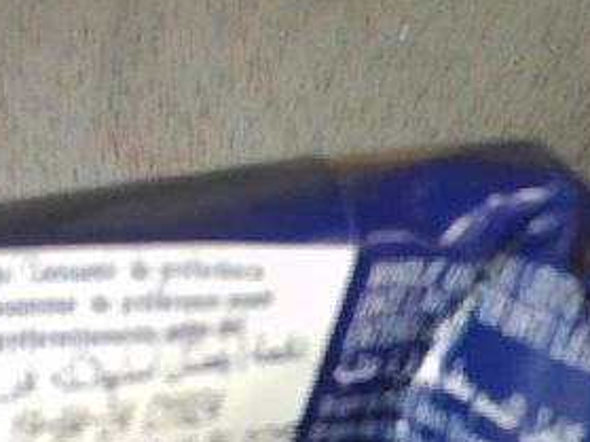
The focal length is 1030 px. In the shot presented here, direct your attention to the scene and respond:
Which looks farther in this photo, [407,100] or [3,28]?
[407,100]

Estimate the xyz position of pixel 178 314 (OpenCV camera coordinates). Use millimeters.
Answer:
(-8, 6, 66)

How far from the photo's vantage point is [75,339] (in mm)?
64

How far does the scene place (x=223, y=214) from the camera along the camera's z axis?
6.7 centimetres

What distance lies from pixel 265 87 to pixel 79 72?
0.273 ft

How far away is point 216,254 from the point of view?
0.215ft

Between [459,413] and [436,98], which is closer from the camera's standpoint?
[459,413]

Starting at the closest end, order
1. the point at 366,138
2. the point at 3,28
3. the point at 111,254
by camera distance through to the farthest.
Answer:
the point at 111,254 < the point at 3,28 < the point at 366,138

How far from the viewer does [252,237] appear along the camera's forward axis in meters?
0.067

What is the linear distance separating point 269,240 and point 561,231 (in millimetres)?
21

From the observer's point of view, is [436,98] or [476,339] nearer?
[476,339]

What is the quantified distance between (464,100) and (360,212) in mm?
434

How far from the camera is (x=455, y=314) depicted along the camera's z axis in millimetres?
77

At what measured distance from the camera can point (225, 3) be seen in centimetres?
48.4

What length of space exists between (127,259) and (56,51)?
39.9cm

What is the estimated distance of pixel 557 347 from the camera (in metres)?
0.072

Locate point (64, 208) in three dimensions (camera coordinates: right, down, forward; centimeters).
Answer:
(-1.4, -0.1, 6.4)

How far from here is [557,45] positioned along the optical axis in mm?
523

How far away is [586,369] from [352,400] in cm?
1.7

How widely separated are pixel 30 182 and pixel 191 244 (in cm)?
36.2

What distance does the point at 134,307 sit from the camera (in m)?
0.065

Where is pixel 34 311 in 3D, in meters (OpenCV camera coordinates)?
(-0.016, 0.005, 0.062)

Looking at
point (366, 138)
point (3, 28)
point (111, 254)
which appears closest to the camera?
point (111, 254)
